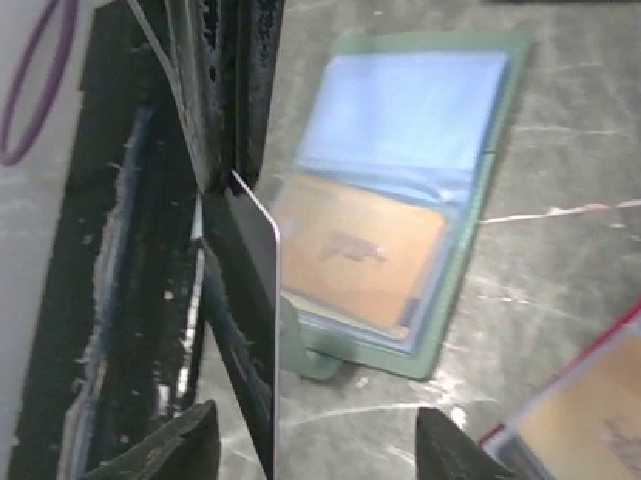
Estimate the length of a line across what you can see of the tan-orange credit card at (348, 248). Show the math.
True size ≈ 5.7 cm
Opposite edges: (329, 308), (368, 191)
Size in the image = √((368 - 329)² + (308 - 191)²) = 123 px
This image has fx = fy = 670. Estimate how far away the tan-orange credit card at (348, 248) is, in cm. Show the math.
Distance from the camera = focal length · true size / size in the image = 670 · 5.7 / 123 = 31.0 cm
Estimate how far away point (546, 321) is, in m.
0.262
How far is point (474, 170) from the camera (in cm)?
28.3
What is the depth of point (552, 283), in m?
0.265
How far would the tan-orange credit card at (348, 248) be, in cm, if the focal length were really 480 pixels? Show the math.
Distance from the camera = focal length · true size / size in the image = 480 · 5.7 / 123 = 22.2 cm
